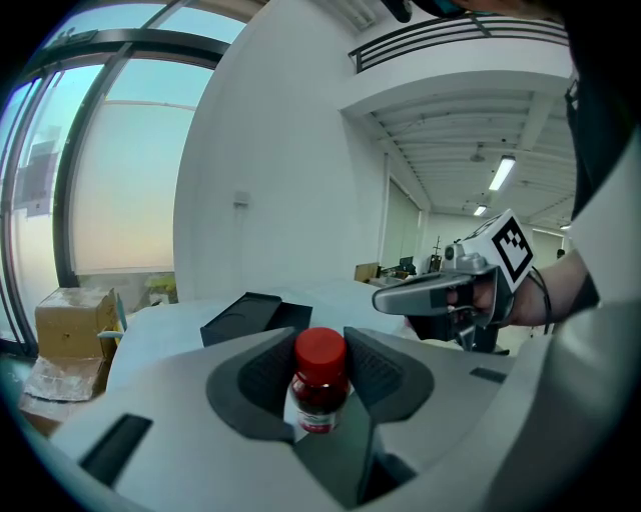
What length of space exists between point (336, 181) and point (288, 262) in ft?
2.82

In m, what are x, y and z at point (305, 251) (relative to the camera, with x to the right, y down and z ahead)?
(-0.121, -0.035, 1.208)

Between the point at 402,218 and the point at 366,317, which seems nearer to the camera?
the point at 366,317

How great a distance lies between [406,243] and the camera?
3.61 meters

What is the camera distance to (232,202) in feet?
2.53

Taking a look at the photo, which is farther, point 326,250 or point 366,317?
point 326,250

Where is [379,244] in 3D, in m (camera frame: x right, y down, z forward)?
(0.847, -0.165, 2.114)

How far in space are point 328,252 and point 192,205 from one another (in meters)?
1.08

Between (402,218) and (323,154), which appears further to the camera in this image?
(402,218)

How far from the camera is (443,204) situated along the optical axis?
403.1 centimetres

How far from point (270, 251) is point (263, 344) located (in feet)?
3.21

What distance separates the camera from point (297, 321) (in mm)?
477

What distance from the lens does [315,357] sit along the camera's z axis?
0.08m

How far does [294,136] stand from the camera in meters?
0.95

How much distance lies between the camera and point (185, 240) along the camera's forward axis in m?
0.62

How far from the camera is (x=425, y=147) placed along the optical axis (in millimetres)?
1765

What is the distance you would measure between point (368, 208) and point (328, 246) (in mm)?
829

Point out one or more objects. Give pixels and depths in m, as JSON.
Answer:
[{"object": "bottle", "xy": [319, 378], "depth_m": 0.076}]
